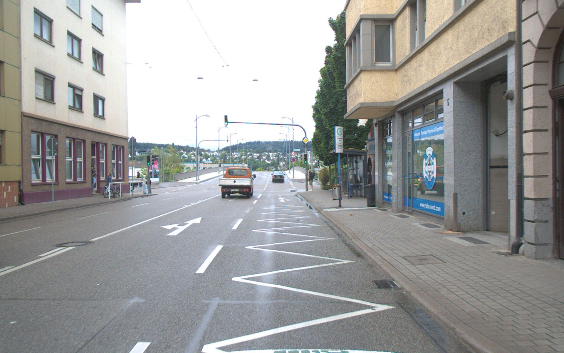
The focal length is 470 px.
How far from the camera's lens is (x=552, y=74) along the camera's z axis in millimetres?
7733

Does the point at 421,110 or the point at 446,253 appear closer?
the point at 446,253

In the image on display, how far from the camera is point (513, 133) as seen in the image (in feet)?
28.2

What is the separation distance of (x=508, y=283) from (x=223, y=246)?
18.8ft

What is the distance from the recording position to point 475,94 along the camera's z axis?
37.1ft

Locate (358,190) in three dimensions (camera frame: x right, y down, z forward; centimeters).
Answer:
(423, 92, 2806)

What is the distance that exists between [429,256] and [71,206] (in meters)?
20.7

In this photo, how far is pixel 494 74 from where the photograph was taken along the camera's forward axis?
10.5 meters

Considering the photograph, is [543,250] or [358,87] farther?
[358,87]

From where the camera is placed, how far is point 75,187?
29759mm

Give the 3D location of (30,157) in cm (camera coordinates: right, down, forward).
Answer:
(-1315, -79, 2441)

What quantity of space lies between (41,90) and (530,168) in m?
25.3

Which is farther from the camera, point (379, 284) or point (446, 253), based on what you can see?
point (446, 253)

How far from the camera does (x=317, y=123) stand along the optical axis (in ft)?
125

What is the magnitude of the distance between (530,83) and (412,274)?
12.1ft

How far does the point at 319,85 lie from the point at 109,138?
639 inches

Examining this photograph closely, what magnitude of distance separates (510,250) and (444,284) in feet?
8.50

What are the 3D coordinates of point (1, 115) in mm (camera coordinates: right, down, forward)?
(-13049, -2557, 21737)

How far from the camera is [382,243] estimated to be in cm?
1033

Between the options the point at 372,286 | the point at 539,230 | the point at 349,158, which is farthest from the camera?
the point at 349,158

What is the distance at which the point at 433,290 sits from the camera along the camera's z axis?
635cm

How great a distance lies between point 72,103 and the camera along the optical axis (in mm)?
30202

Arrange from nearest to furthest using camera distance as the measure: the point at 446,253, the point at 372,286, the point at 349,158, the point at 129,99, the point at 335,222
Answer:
1. the point at 372,286
2. the point at 446,253
3. the point at 335,222
4. the point at 349,158
5. the point at 129,99
